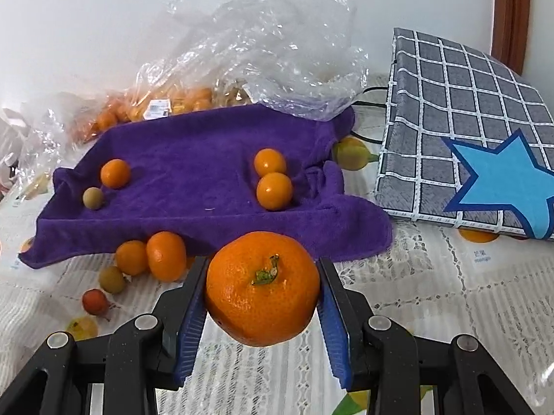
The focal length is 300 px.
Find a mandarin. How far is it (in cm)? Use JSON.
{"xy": [262, 288], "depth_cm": 9.3}
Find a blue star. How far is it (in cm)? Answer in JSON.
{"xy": [497, 169], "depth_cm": 23.5}
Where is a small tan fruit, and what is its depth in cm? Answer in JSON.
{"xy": [113, 279], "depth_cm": 23.1}
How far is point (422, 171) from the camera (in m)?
0.258
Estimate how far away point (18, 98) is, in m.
0.590
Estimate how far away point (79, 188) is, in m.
0.343
